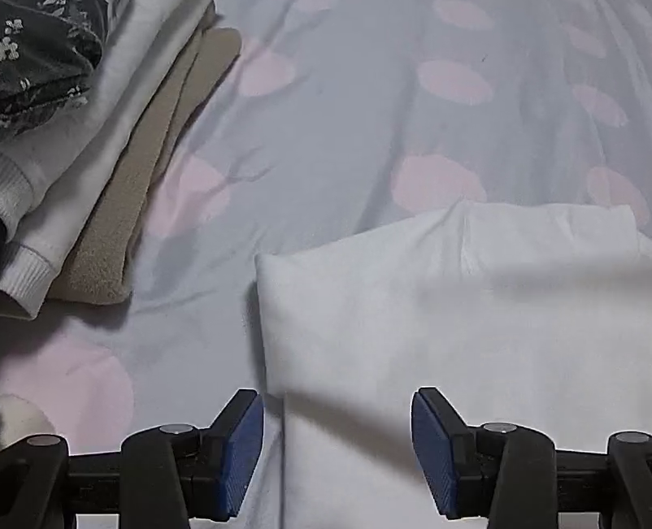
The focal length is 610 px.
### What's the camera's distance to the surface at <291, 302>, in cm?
It's 31.3 cm away.

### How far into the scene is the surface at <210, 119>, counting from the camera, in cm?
40.0 cm from the camera.

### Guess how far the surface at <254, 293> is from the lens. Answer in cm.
I'd say 32.4 cm.

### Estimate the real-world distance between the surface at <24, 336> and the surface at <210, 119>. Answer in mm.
Just about 198 mm.

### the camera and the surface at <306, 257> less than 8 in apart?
Nope

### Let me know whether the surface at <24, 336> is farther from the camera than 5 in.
Yep

